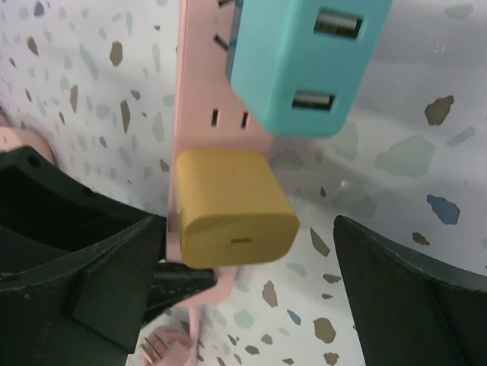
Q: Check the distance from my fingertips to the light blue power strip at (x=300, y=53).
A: Close to 9.4 centimeters.
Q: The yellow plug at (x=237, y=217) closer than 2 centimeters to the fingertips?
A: No
